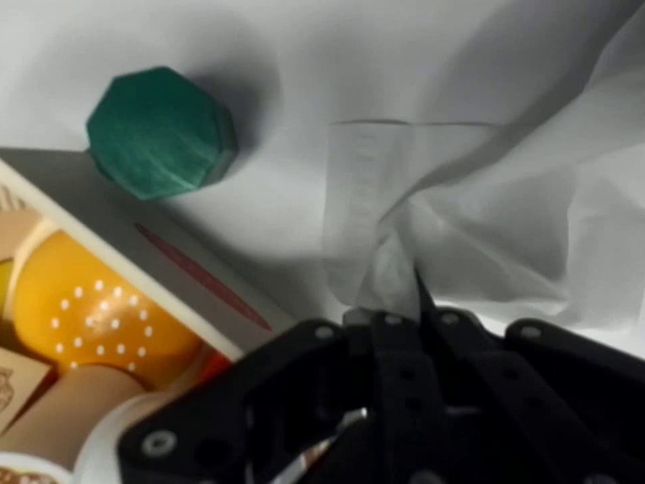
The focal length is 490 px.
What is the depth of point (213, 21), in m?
0.170
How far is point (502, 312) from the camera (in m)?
0.172
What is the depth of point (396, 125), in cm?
17.7
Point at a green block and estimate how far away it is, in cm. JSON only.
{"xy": [161, 133], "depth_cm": 13.4}
